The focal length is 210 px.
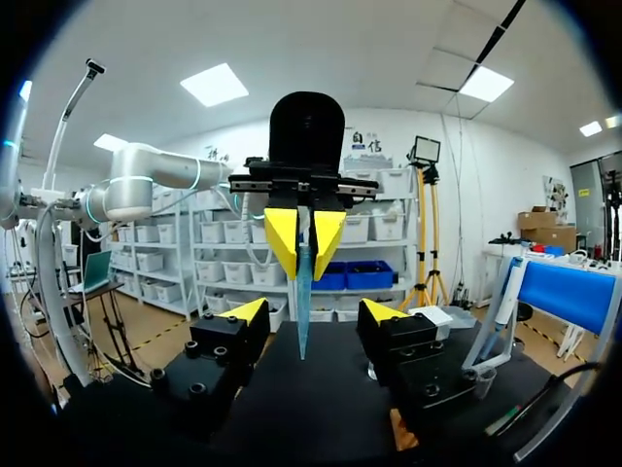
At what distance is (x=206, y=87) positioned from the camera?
157.5 centimetres

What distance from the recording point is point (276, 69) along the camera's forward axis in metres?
1.57

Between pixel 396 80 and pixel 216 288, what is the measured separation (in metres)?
3.27

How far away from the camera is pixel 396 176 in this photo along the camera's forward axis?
5.713ft

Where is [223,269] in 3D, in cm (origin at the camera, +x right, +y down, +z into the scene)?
(-103.2, 48.3, 210.4)

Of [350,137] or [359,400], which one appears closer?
[359,400]

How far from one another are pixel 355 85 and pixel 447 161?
150.0cm

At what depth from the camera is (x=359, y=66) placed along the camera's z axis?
153.7cm

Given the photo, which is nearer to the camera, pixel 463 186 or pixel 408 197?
pixel 408 197

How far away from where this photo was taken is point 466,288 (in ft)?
6.85

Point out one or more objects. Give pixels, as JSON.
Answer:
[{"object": "tube", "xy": [302, 293]}]

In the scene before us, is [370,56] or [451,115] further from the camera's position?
[451,115]

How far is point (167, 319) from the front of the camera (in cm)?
190.1

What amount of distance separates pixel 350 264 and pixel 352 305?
467 mm

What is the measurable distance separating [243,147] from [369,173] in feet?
5.73

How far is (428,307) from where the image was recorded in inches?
21.74

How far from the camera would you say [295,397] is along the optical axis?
31.0 centimetres

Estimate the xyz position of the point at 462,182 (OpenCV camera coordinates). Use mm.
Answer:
(1928, -582, 2143)
